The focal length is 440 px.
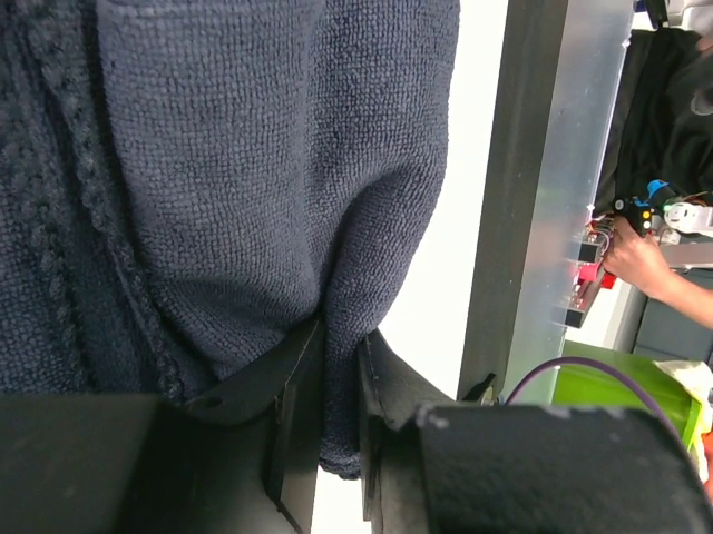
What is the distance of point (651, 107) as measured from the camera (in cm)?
88.3

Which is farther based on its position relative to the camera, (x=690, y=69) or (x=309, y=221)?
(x=690, y=69)

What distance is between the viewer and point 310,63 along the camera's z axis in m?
0.098

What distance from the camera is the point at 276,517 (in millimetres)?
75

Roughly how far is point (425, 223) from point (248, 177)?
0.054 m

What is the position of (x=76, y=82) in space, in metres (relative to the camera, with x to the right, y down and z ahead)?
(-0.047, -0.032, 0.074)

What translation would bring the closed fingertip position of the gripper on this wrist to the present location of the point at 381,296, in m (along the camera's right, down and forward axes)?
(0.013, -0.010, -0.027)

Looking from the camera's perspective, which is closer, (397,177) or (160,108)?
(160,108)

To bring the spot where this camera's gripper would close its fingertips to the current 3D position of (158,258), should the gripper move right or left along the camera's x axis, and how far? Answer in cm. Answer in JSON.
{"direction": "left", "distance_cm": 3.5}

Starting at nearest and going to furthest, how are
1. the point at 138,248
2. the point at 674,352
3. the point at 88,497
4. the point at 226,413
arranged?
the point at 88,497 < the point at 226,413 < the point at 138,248 < the point at 674,352

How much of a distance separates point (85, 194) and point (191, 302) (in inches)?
1.23

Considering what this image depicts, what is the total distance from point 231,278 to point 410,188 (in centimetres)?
5.2

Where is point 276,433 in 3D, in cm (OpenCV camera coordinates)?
(-1.2, 2.6, 7.0)

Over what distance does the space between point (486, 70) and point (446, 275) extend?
116mm

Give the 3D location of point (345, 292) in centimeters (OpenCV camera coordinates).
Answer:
(-0.2, 0.5, 12.1)

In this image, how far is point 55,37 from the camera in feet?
0.229

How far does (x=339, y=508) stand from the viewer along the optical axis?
212mm

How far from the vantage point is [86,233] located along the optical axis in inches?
3.24

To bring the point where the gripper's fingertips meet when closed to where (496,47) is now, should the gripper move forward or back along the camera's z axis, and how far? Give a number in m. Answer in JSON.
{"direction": "forward", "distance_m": 0.094}

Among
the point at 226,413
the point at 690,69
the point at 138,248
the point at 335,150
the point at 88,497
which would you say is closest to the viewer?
the point at 88,497

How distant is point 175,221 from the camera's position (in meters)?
0.086

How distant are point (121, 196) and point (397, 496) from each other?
2.92 inches

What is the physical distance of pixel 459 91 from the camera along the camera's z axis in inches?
8.58

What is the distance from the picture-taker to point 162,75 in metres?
0.074

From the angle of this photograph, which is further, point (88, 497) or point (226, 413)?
point (226, 413)

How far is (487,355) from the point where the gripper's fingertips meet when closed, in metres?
0.265

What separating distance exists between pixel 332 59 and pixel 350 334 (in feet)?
0.229
